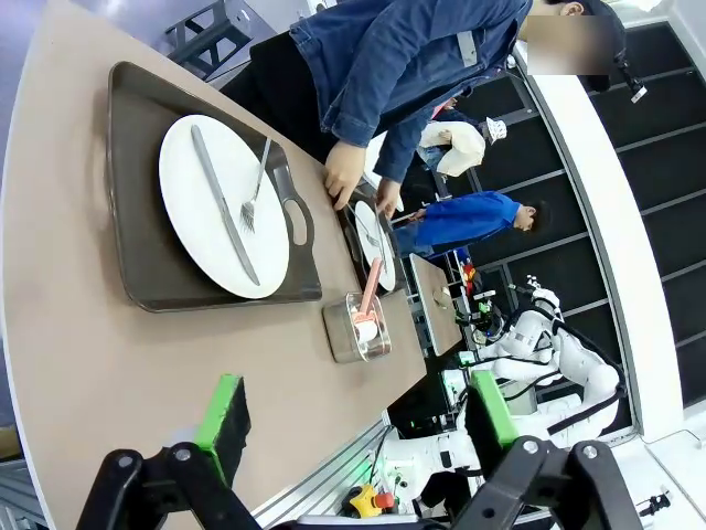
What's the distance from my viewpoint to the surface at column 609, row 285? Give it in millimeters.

4172

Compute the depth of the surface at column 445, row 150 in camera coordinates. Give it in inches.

138.4

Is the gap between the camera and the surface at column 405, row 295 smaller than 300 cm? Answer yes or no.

yes

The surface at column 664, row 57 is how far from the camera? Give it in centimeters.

357.8

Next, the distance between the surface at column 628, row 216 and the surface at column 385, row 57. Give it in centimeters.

451.1

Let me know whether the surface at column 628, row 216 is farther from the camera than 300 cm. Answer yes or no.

yes

